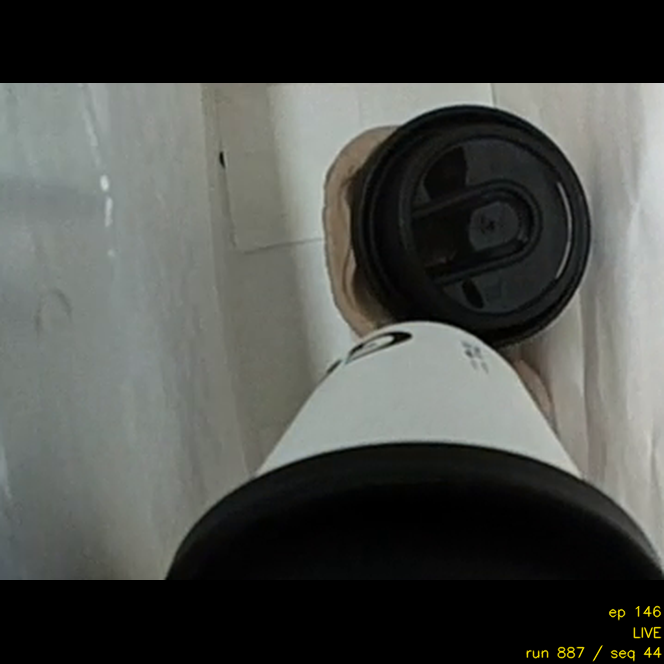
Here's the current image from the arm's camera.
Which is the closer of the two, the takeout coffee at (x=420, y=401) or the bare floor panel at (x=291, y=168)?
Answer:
the takeout coffee
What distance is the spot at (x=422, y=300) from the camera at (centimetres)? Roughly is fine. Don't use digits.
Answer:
twenty centimetres
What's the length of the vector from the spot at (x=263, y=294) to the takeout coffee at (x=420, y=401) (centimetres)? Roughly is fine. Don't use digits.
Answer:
twenty-one centimetres
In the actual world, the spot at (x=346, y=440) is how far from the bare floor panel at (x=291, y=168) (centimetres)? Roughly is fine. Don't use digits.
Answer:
twenty-three centimetres
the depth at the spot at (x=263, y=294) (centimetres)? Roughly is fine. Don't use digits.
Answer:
thirty-one centimetres
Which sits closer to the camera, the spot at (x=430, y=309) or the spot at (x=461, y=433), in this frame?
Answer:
the spot at (x=461, y=433)
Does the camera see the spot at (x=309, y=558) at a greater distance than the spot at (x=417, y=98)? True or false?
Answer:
false
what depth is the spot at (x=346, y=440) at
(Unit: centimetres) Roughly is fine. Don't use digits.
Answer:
nine centimetres
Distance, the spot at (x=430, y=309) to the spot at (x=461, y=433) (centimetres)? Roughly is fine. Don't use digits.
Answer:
eleven centimetres
